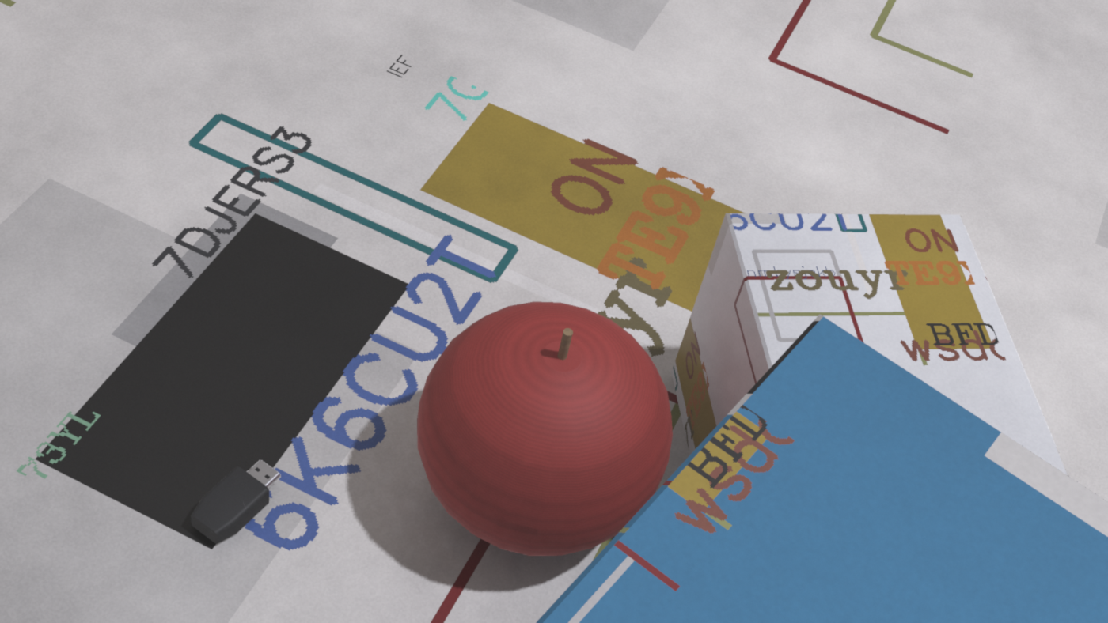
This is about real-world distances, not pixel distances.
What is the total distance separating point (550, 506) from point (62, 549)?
0.444 feet

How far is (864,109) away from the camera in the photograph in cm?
56.6

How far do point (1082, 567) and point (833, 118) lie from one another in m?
0.390

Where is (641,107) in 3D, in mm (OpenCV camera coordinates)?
(33, -77, 547)

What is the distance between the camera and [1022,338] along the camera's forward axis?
0.500m

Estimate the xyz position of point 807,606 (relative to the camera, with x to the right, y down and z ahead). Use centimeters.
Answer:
(3.1, 3.6, 17.7)

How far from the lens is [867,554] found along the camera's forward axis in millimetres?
183

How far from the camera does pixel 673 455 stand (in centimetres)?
44.6

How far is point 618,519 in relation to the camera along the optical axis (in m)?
0.387

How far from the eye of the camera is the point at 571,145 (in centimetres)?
52.8

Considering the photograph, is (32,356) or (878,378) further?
(32,356)

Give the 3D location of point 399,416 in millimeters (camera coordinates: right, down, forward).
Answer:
(-47, 32, 441)

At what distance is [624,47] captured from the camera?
0.568 meters

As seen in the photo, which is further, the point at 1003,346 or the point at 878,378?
the point at 1003,346

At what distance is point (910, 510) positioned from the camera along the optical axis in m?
0.188

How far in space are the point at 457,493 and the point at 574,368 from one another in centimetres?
4.6

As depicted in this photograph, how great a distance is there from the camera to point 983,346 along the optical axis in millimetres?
391

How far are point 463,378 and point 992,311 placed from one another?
5.75 inches

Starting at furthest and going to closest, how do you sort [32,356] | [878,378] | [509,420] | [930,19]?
[930,19] > [32,356] > [509,420] > [878,378]

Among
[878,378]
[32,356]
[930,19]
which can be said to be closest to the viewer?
[878,378]

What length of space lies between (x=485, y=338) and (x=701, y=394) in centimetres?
7.9

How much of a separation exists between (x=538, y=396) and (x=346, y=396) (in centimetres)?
9.1
